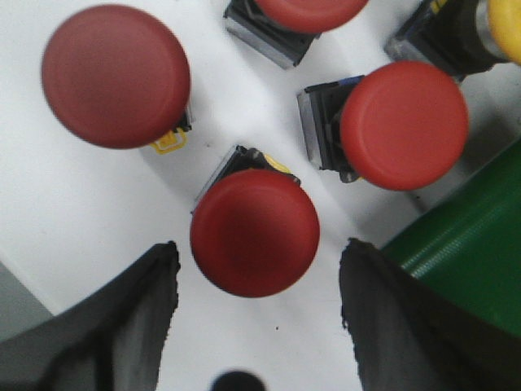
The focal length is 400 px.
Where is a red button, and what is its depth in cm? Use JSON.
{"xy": [116, 72], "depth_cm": 10.5}
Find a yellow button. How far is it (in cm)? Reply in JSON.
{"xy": [500, 22], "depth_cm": 11.8}
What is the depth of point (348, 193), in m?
0.196
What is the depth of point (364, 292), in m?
0.106
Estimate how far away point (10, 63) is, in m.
0.170
